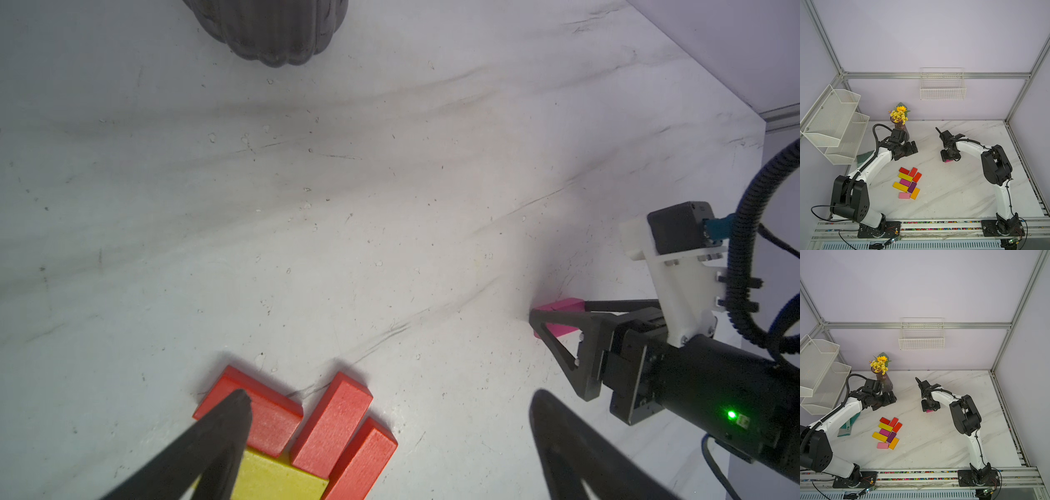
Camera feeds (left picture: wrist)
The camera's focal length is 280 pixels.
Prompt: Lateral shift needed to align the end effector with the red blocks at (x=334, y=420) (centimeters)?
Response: Left by 4.2 cm.

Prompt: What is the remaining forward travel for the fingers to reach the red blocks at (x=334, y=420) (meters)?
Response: 0.063 m.

